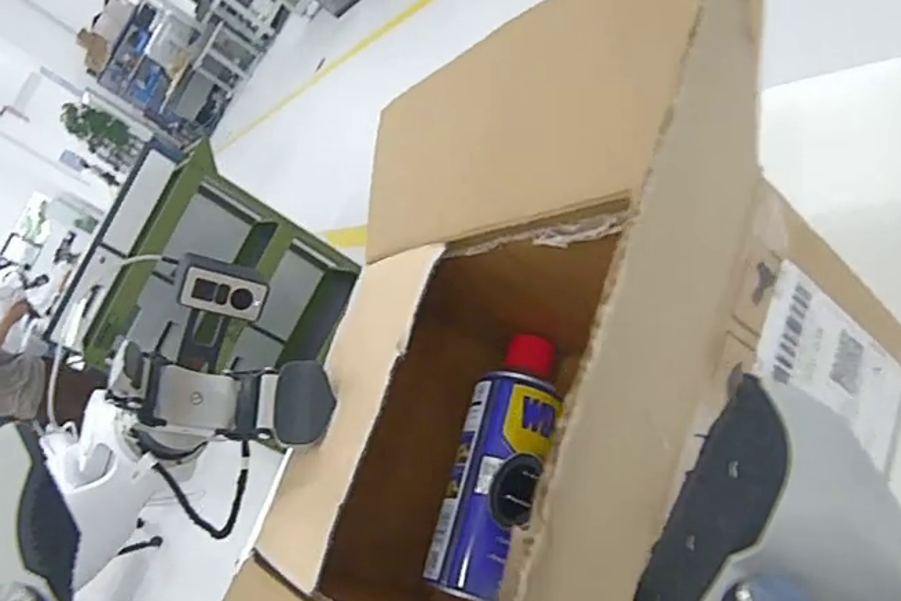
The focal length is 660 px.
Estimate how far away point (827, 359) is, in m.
0.267
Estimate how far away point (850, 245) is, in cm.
36.4
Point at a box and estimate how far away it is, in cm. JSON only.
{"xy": [568, 186], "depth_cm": 31.5}
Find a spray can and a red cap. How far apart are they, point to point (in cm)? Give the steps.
Spray can: at (513, 413), depth ~ 44.3 cm
Red cap: at (531, 352), depth ~ 45.9 cm
Difference in the image plane ~ 4.5 cm
Depth difference = 45.9 - 44.3 = 1.6 cm
Distance = sqrt(difference in the image plane**2 + depth difference**2) = sqrt(4.5**2 + 1.6**2) = 4.8 cm
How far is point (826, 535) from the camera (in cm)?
7.5
